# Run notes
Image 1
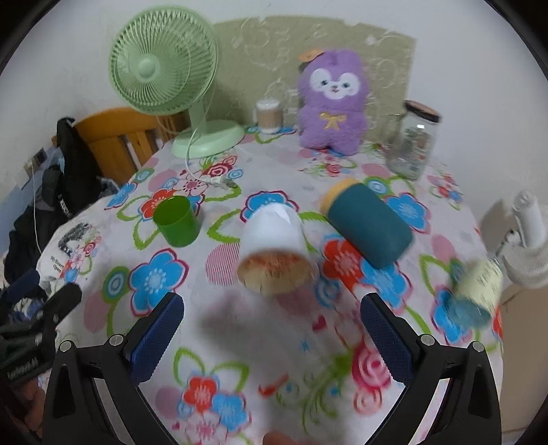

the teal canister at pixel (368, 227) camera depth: 0.205 m
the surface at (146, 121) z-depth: 0.471 m
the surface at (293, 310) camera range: 0.198 m
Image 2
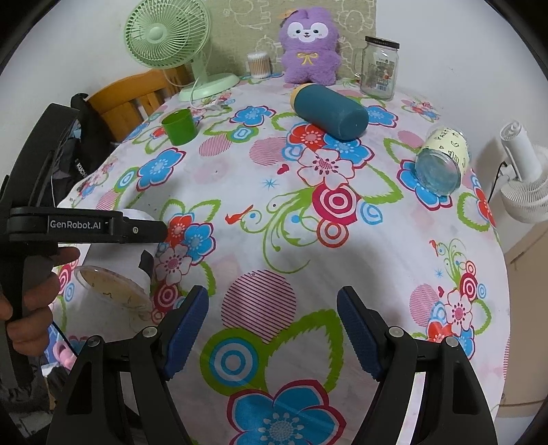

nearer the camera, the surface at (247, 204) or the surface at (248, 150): the surface at (247, 204)
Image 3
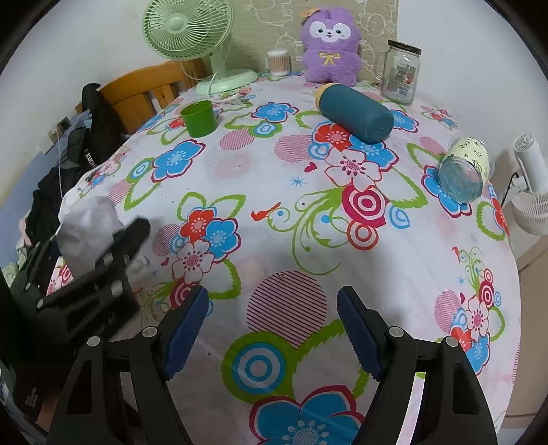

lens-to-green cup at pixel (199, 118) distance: 0.267 m
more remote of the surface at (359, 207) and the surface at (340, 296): the surface at (359, 207)
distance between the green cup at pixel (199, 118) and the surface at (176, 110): 0.200 m
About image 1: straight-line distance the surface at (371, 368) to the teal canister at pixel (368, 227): 0.144 m
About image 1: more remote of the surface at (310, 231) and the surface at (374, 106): the surface at (374, 106)
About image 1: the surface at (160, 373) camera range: 0.154 m
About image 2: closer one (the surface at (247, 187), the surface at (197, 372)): the surface at (197, 372)
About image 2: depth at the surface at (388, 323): 0.133 m
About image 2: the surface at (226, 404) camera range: 0.115 m
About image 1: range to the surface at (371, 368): 0.154 m
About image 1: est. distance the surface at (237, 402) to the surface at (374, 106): 0.548 m
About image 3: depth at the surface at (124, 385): 0.113 m
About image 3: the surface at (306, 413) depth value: 0.103 m
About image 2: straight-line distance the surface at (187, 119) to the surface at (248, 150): 0.123 m
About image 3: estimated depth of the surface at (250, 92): 0.382 m
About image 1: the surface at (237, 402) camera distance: 0.142 m
